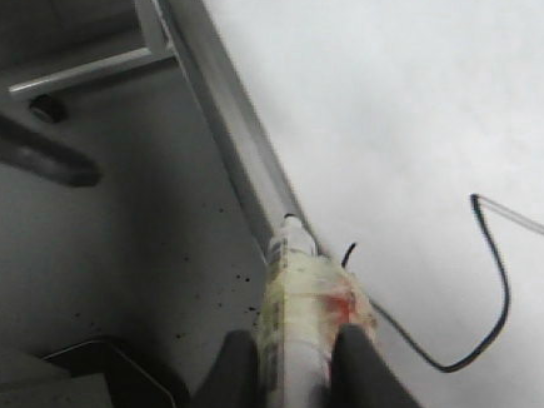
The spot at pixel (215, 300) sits 105.5 centimetres from the camera.
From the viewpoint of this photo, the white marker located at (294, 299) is 12.4 centimetres away.
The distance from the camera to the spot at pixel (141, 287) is 108.3 centimetres.
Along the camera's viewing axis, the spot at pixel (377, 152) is 25.7 centimetres out.
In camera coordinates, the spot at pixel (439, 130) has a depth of 24.7 centimetres.
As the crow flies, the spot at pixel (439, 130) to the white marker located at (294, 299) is 14.7 centimetres.
